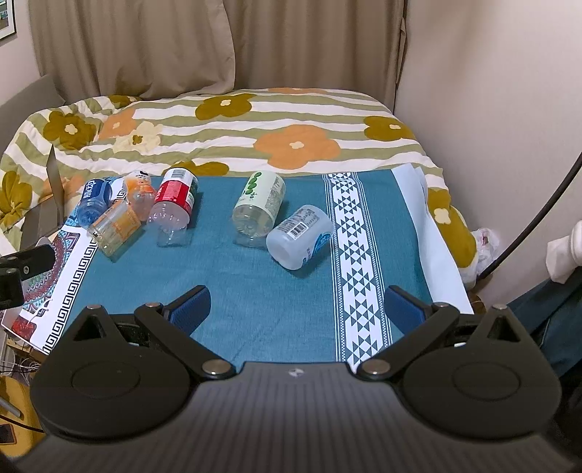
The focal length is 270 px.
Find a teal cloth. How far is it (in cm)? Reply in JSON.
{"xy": [269, 312], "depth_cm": 31.5}
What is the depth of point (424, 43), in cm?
92.7
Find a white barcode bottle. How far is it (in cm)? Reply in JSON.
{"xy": [291, 243], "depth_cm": 32.1}
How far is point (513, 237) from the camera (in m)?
0.604
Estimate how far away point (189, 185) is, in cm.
40.8
